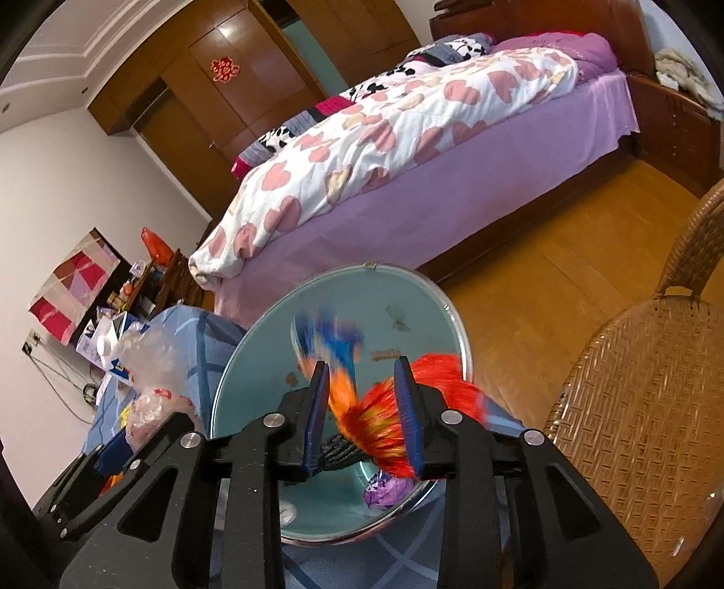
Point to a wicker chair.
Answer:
[642,407]

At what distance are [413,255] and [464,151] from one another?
1.118 feet

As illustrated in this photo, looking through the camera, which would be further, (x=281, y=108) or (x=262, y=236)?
(x=281, y=108)

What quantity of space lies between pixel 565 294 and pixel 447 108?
0.630 m

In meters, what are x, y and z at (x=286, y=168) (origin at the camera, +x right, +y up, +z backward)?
(-0.197, 0.354, -0.696)

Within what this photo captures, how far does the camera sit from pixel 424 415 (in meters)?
0.083

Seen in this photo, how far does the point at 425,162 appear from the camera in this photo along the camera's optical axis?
2.112ft

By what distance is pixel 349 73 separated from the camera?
2.439 metres

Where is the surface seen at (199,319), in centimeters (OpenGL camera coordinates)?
(-21.2, -2.9, -33.2)

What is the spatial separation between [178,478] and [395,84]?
1654 millimetres

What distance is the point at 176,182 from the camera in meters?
3.149

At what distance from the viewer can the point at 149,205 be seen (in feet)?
8.002

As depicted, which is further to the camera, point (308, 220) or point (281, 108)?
point (281, 108)

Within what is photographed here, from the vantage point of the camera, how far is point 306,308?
0.894 ft

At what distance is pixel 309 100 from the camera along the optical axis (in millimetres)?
2528

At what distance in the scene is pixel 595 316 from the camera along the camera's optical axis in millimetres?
585

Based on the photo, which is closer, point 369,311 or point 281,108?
point 369,311

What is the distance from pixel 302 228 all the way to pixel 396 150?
31.4cm
